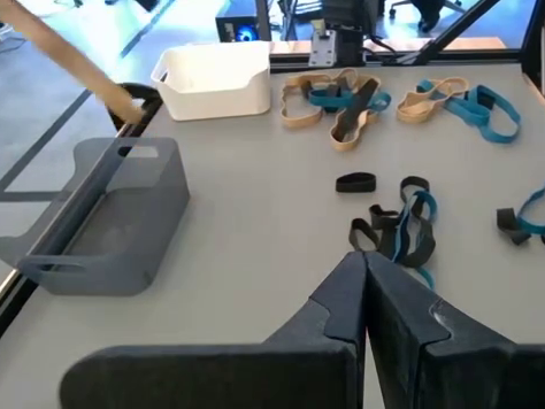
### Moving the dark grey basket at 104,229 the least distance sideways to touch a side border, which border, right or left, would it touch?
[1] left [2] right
1

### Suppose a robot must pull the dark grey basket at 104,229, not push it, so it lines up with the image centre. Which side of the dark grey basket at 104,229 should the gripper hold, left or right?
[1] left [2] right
2

